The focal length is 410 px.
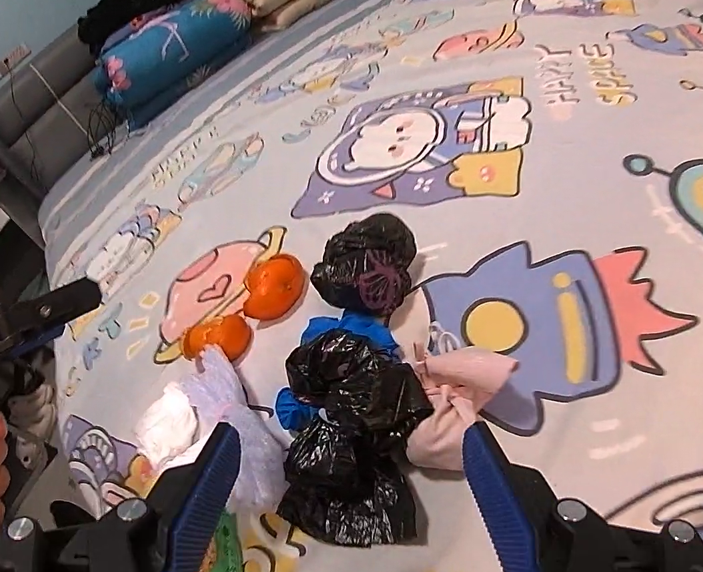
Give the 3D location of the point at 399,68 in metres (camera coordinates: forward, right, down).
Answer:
(0.616, 0.079, -0.366)

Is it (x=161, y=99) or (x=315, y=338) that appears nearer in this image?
(x=315, y=338)

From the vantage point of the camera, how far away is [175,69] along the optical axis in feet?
4.126

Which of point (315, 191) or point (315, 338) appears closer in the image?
point (315, 338)

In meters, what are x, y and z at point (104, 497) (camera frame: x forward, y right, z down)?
(0.295, -0.234, 0.192)

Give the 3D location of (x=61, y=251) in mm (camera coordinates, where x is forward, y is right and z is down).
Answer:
(861, -745, -105)

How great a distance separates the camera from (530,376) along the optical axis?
225 mm

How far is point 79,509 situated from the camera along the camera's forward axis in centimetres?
30.5

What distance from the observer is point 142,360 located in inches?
15.54

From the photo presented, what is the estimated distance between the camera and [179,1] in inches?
47.99

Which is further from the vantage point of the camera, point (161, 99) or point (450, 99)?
point (161, 99)

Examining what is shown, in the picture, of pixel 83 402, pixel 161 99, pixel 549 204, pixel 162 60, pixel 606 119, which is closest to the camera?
pixel 549 204

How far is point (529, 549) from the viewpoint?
0.062 m

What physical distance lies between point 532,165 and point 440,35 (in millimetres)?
493

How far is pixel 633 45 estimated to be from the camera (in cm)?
40.9

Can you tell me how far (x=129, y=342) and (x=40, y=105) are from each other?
1743 millimetres

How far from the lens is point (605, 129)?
0.327m

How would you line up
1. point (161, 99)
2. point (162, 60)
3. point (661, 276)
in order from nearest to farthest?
point (661, 276), point (162, 60), point (161, 99)

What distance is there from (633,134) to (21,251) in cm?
202.3

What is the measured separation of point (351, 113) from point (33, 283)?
5.345 feet

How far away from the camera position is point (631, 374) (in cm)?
19.4

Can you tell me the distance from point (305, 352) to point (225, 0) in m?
1.620

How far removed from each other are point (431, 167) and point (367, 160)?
90mm
